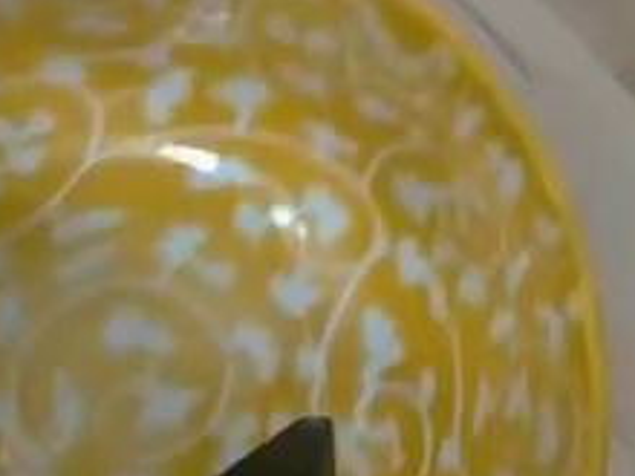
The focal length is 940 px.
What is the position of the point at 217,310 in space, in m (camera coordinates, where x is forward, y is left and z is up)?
(0.154, 0.016, -0.012)

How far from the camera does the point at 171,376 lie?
153 mm

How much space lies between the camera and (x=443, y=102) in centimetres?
11.6

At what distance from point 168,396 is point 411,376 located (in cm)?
4.0

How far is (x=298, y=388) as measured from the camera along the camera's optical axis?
0.151 m

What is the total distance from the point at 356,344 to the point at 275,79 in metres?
0.043

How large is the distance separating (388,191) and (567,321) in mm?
39

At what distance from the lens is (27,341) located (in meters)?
0.153

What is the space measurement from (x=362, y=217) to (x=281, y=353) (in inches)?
1.04

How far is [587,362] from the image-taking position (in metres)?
0.102

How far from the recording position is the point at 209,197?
0.154 metres

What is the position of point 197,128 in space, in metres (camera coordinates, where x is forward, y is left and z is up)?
(0.148, 0.018, 0.017)

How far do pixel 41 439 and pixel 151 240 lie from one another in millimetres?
36

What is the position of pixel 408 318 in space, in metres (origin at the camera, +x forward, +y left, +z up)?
(0.142, -0.014, -0.012)

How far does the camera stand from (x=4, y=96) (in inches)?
5.66

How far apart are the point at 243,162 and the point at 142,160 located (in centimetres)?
1.6

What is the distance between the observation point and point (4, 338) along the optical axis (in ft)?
0.500

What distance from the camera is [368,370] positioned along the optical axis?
5.76 inches
